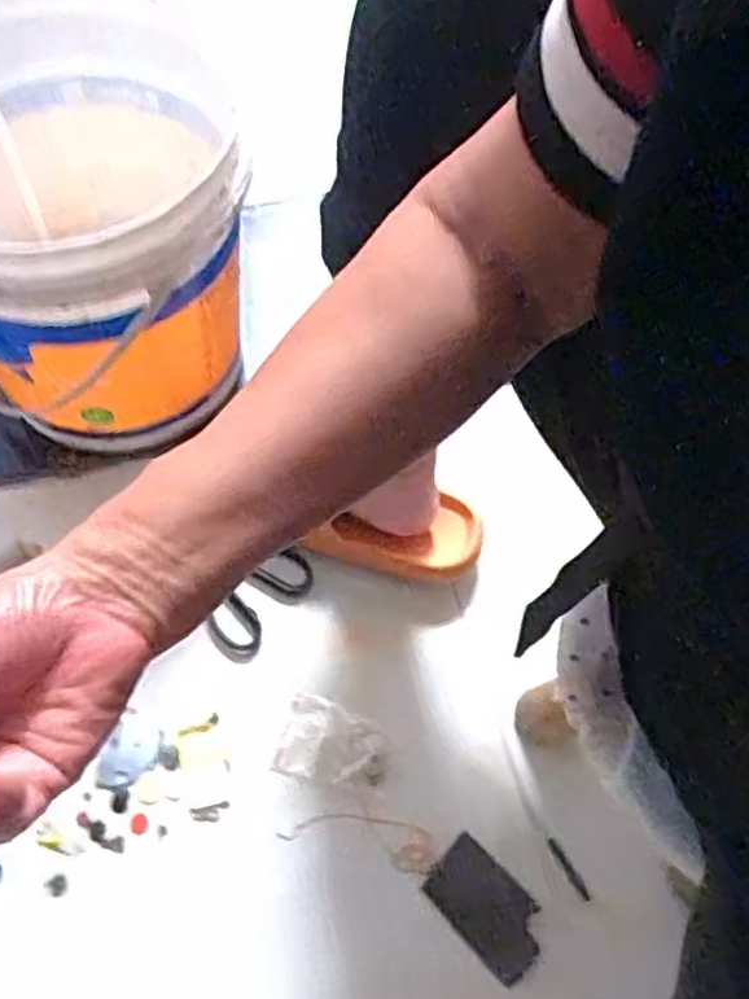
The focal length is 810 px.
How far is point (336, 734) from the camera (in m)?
0.609
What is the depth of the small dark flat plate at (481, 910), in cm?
56.8
